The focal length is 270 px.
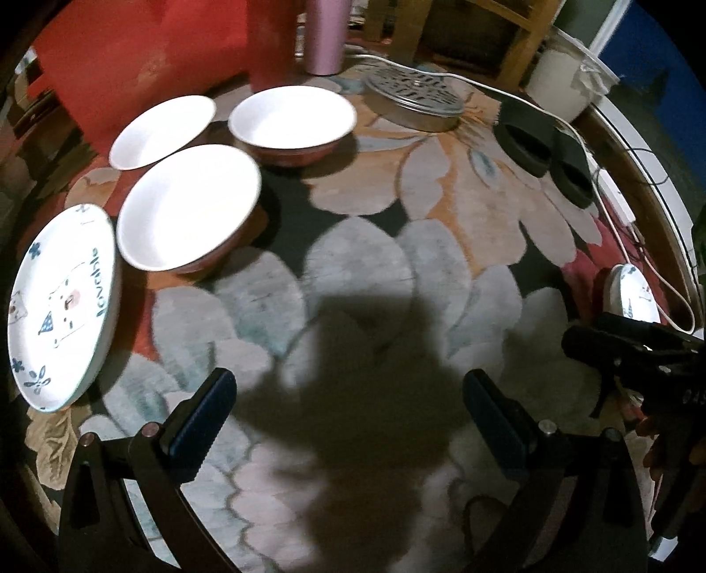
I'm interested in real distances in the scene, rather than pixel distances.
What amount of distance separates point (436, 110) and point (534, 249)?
0.192 metres

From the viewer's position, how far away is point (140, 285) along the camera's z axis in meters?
0.169

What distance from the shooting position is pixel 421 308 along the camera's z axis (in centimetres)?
19.9

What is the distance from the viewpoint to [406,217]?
226 mm

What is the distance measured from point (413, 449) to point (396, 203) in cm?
20.0

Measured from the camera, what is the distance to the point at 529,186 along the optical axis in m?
0.284

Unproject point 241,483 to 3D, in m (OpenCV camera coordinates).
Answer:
(-0.074, 0.126, 0.137)

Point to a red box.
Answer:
(146, 57)

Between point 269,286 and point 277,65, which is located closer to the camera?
point 269,286

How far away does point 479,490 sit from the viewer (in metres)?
0.154

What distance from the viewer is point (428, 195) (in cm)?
24.1

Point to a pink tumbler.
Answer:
[324, 35]

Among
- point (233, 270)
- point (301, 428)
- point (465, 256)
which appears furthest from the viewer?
point (465, 256)

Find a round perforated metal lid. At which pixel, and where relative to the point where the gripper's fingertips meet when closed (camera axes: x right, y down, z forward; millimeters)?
(414, 94), offset (75, -273, 124)

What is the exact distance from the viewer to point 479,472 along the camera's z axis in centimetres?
15.9

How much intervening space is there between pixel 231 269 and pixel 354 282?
9.2 cm

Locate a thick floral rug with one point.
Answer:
(397, 246)

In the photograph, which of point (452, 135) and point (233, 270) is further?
point (452, 135)

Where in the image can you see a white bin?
[569,83]

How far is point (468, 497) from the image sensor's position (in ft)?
0.496

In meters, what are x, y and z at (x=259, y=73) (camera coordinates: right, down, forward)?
(-0.116, -0.276, 0.242)

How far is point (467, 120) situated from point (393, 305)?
321mm
